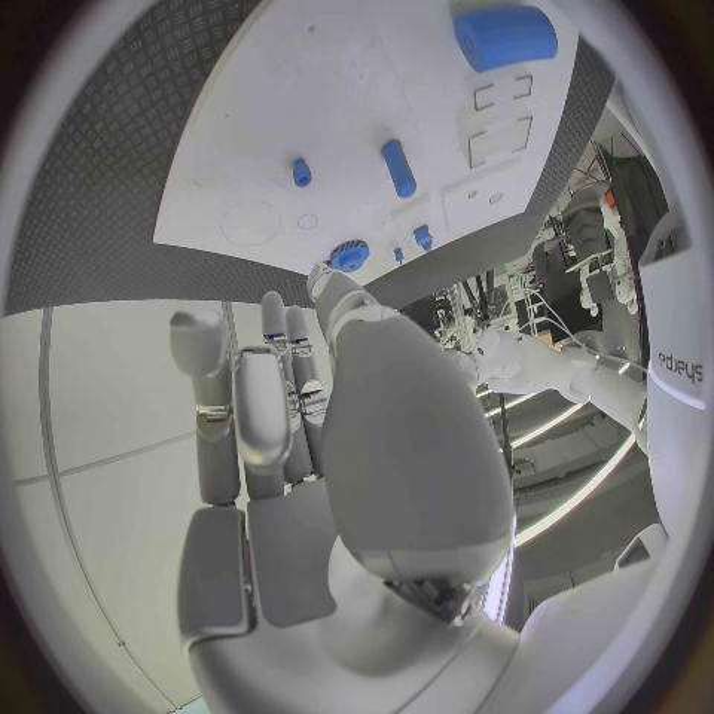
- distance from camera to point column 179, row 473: 85.2 cm
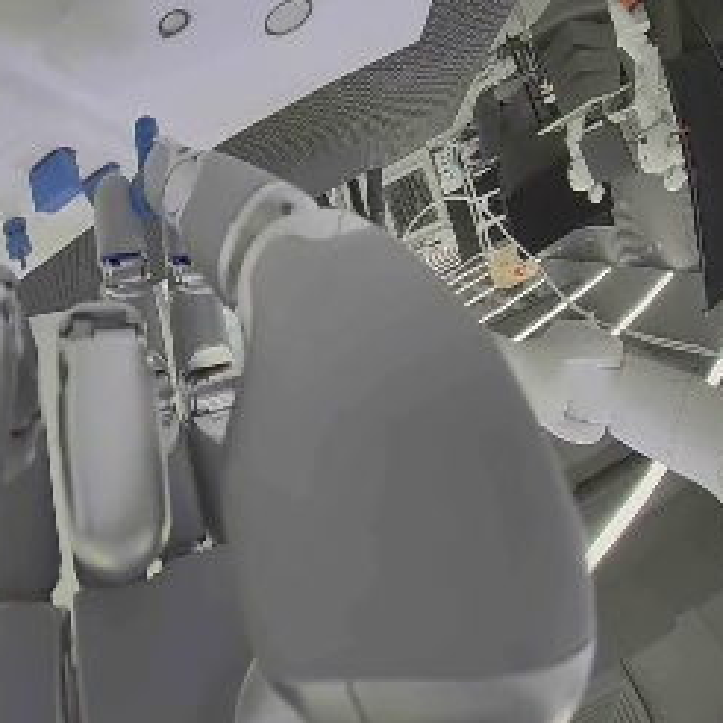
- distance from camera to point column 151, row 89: 14.0 cm
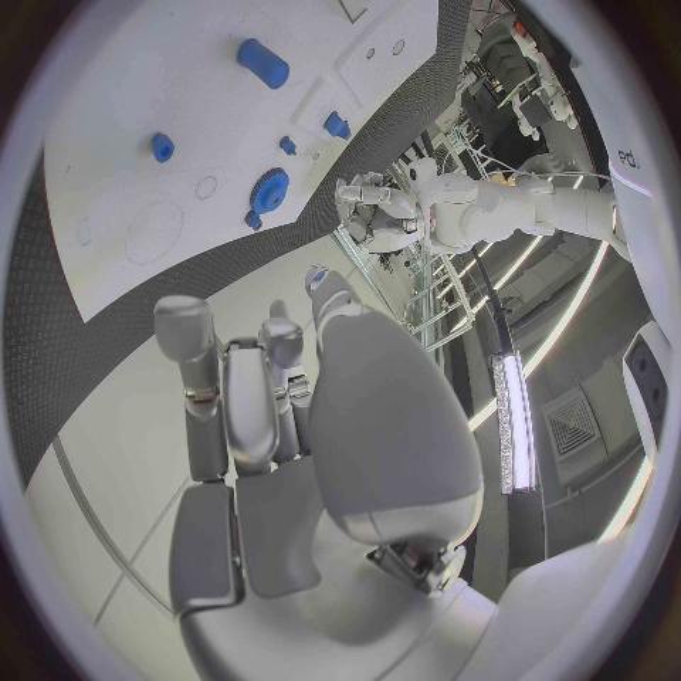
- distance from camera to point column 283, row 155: 20.3 cm
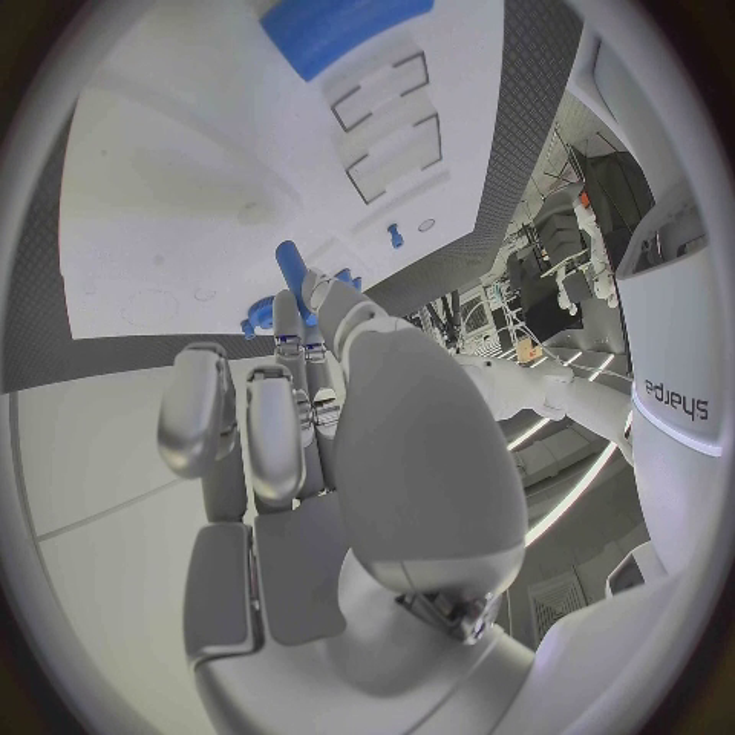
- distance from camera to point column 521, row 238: 153.6 cm
